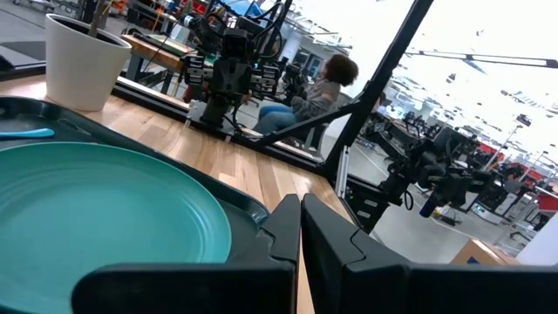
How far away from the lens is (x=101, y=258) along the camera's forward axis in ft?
0.854

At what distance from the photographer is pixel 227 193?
0.457 metres

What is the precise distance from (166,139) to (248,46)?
27.2cm

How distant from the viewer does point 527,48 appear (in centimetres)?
335.2

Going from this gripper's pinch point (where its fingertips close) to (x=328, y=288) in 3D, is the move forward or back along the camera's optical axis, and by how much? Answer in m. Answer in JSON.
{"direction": "back", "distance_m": 0.040}

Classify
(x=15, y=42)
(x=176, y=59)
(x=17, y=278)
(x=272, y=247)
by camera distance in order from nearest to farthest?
(x=272, y=247) → (x=17, y=278) → (x=176, y=59) → (x=15, y=42)

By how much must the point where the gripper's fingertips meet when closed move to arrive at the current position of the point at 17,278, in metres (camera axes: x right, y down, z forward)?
(-0.210, 0.072, 0.103)

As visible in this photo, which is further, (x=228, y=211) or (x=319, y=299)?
(x=228, y=211)

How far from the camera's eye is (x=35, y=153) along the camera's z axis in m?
0.299

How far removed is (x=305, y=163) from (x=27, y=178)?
0.622 meters

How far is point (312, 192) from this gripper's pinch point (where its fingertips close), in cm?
58.4

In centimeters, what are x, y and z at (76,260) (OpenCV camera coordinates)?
(-18.1, 8.9, 24.7)

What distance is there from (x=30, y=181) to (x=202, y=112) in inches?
19.59

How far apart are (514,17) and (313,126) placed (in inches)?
157.25

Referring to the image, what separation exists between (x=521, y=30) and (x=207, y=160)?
430.9 centimetres

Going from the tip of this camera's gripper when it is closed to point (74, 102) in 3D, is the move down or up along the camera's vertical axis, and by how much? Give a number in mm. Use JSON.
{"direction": "up", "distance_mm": 124}

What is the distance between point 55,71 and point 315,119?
55.7cm

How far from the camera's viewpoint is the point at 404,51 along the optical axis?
2.362 feet

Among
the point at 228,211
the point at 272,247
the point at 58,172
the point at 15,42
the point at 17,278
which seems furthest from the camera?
the point at 15,42

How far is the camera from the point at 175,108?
2.447ft

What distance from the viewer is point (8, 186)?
0.266 metres

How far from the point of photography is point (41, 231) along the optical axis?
0.252 meters

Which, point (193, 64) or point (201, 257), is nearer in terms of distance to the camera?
point (201, 257)

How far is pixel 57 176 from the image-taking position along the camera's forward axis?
30.9 centimetres

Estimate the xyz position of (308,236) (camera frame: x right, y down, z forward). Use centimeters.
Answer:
(0.8, 2.4, 8.8)

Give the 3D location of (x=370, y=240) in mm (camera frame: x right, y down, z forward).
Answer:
(22, 20, 69)

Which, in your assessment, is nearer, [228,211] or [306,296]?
[306,296]
